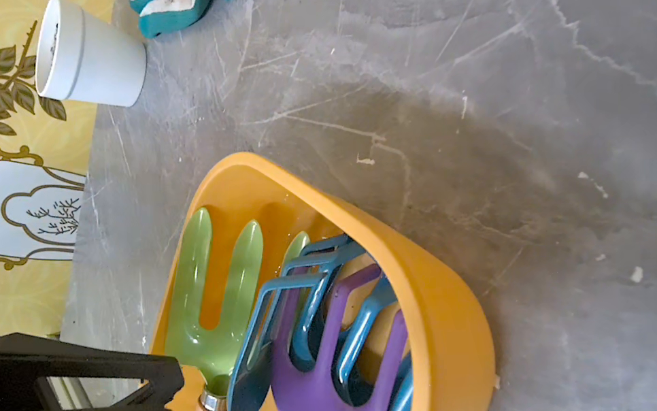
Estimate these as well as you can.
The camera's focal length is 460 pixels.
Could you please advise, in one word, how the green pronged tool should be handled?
Gently
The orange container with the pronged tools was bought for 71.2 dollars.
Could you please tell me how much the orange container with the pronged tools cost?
It cost 71.2 dollars.
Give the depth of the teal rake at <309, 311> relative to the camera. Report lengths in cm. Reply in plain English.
It's 21.4 centimetres away.
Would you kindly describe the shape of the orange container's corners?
Smoothly rounded
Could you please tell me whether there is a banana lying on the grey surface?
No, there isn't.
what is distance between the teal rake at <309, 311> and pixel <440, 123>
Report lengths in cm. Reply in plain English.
About 10.0 centimetres apart.
